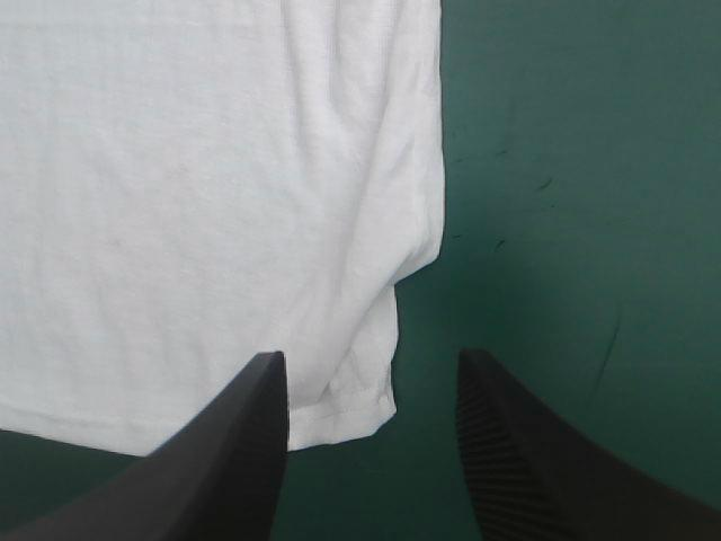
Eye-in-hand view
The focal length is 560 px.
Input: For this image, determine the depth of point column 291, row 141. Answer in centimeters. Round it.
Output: Depth: 26 centimeters.
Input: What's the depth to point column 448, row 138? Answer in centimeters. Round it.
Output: Approximately 25 centimeters.
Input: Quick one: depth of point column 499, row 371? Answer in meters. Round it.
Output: 0.11 meters from the camera.
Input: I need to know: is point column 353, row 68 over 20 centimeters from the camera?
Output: Yep.
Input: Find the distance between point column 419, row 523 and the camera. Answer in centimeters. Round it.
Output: Point column 419, row 523 sits about 26 centimeters away.
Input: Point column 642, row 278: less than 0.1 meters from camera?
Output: Nope.
